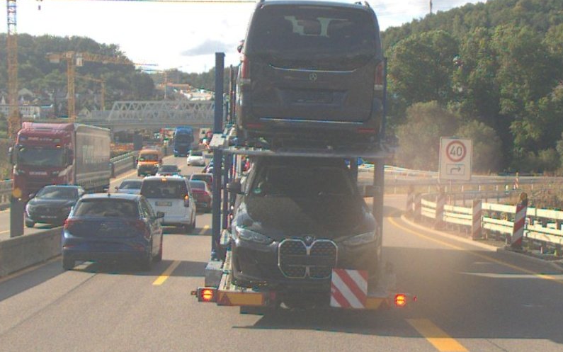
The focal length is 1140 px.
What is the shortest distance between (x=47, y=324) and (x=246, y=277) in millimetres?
2432

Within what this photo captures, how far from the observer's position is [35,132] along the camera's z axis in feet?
178

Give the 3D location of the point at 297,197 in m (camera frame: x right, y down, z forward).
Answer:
(0.20, 0.25, 14.17)

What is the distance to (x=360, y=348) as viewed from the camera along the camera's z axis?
11.9 m

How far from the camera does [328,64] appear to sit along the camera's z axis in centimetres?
1388

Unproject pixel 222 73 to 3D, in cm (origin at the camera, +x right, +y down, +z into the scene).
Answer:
(-87, -143, 1677)

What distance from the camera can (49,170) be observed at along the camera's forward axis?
53.6 m

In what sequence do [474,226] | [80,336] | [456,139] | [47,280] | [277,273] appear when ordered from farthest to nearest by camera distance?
[456,139] → [474,226] → [47,280] → [277,273] → [80,336]

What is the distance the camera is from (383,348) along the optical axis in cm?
1185

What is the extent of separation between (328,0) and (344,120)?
1394 mm

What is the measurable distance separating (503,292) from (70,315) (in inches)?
299

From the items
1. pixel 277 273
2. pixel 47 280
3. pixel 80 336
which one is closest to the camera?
pixel 80 336

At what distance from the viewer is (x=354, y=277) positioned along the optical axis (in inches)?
522

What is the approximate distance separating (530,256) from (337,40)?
15.0 meters

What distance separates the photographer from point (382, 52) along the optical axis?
1395cm

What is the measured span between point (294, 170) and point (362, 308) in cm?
274

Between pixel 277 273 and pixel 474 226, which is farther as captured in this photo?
pixel 474 226

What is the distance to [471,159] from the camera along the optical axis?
44352 mm

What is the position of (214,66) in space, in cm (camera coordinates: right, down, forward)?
(-96, -152, 1663)

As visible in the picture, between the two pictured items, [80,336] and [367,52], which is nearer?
[80,336]

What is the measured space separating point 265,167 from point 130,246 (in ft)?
22.3

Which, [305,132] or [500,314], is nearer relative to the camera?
[305,132]

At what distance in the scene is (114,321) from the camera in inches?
545
